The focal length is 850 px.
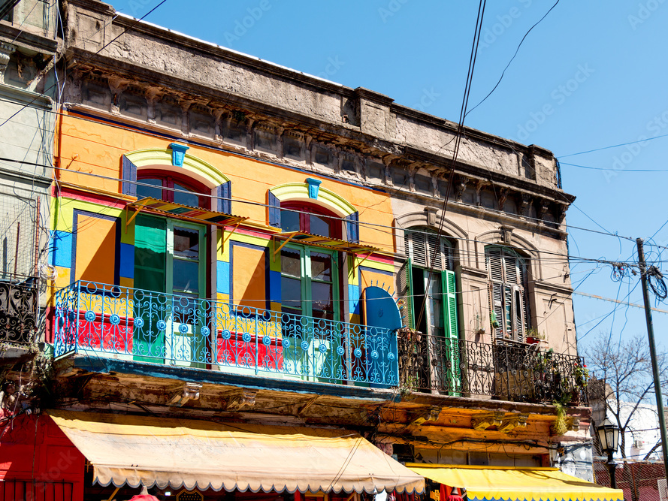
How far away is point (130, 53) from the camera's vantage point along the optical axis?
447 inches

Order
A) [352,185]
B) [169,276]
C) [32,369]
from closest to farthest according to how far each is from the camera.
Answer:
[32,369] < [169,276] < [352,185]

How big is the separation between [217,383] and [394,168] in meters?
5.24

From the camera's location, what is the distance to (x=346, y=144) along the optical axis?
13194 mm

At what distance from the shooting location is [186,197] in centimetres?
1164

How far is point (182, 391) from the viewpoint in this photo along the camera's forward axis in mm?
10093

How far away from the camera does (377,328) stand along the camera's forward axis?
40.0 feet

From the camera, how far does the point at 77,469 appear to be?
9.49 m

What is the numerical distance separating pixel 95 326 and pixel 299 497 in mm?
3589

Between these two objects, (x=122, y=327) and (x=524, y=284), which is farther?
(x=524, y=284)

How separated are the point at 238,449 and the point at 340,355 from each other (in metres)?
2.07

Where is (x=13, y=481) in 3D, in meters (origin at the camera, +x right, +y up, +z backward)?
(-3.38, -2.43, -8.96)

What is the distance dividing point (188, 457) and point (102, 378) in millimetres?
1328

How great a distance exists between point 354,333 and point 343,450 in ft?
5.64

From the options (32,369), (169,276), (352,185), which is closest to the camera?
(32,369)

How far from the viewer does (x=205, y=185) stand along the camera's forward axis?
1170 cm

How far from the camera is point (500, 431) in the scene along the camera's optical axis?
13282mm

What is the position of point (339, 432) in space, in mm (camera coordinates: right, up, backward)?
(73, -2515, -11695)

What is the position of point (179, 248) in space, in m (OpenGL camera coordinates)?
(-2.07, 0.02, -11.32)

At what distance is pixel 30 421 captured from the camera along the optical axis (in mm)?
9259

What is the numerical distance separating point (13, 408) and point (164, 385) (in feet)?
5.60

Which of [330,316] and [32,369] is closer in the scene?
[32,369]

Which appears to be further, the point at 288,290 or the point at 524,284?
the point at 524,284
